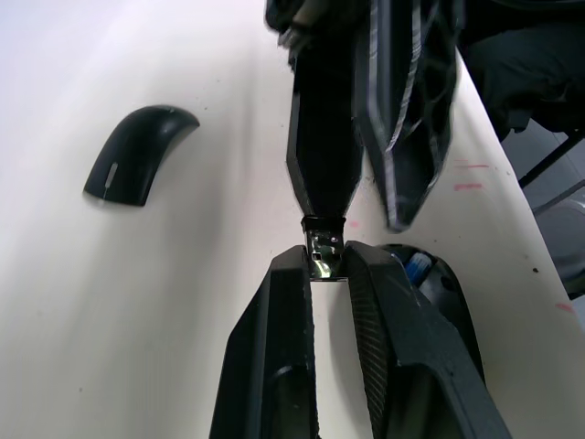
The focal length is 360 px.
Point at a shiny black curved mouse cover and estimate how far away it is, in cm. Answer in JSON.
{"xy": [122, 173], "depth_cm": 26.3}
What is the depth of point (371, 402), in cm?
7.2
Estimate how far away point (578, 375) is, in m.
0.183
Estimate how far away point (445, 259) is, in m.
0.226
